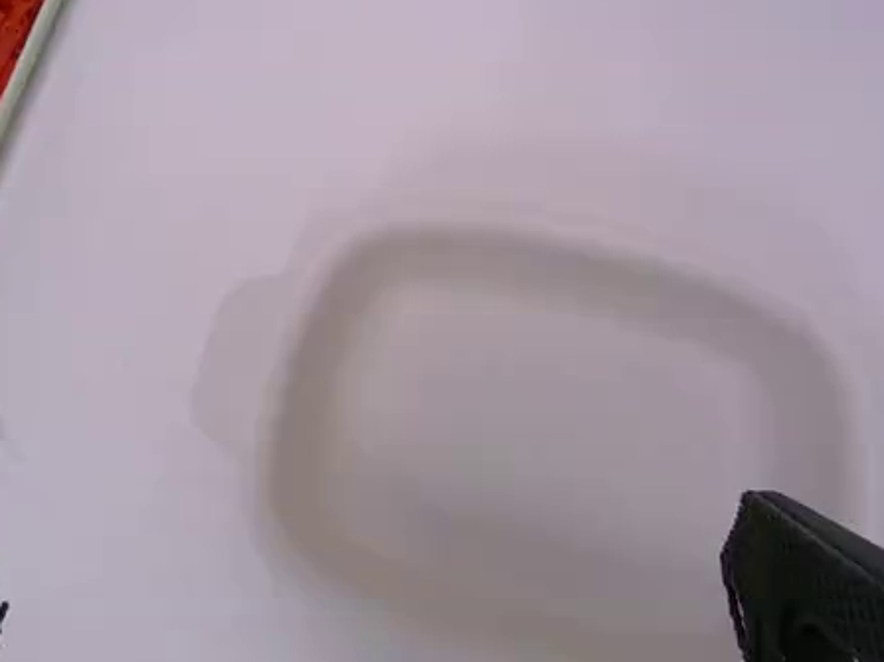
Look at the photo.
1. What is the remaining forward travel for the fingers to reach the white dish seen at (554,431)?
The white dish seen at (554,431): 16 centimeters.
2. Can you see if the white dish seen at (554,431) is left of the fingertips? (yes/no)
no
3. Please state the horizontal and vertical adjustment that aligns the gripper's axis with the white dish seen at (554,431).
Move the gripper 7 centimeters right and 11 centimeters down.
